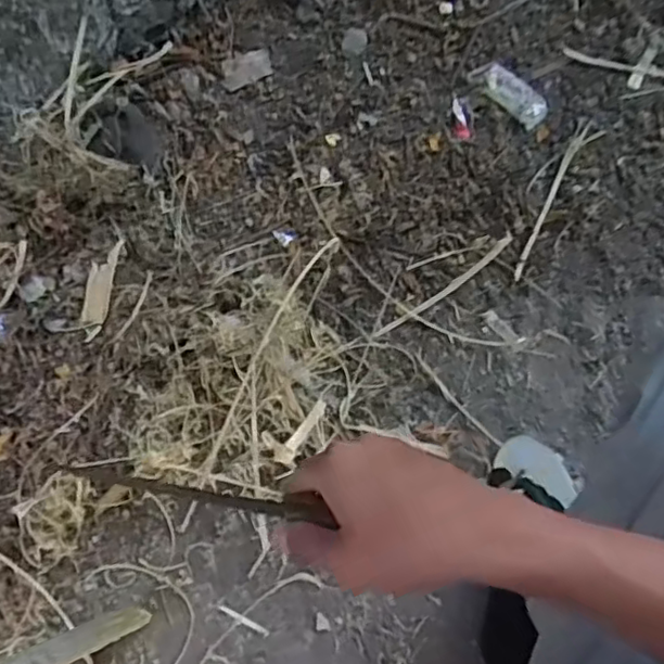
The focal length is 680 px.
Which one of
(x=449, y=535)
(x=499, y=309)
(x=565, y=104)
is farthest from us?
(x=565, y=104)

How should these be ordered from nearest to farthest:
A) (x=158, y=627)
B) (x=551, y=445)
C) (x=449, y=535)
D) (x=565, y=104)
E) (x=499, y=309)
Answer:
(x=449, y=535) → (x=158, y=627) → (x=551, y=445) → (x=499, y=309) → (x=565, y=104)

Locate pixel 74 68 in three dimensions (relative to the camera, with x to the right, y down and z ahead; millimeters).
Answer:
(-353, -361, 937)

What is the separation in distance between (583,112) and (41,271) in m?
0.849

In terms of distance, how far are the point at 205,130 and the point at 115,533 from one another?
0.549 m

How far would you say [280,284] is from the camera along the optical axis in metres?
0.906

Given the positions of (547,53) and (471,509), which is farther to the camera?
(547,53)

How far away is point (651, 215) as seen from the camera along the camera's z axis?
40.70 inches

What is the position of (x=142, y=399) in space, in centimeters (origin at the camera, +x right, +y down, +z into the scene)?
(-23.0, 8.2, 83.0)

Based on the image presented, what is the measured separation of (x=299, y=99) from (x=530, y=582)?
835 mm

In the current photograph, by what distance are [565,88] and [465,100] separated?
17.6 centimetres

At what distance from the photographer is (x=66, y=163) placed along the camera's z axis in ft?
2.874

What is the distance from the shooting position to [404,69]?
3.484 feet

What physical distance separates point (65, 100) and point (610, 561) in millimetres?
901

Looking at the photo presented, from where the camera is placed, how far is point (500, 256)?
0.980m

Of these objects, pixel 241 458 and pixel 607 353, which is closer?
pixel 241 458

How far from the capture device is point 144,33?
99.6cm

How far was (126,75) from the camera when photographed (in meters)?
0.978

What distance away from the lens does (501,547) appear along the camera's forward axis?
334mm

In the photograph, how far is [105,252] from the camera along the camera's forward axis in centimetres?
86.4

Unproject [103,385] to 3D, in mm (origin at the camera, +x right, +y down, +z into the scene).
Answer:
(-274, 64, 821)

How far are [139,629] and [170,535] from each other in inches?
4.11

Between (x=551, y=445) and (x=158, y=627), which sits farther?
(x=551, y=445)
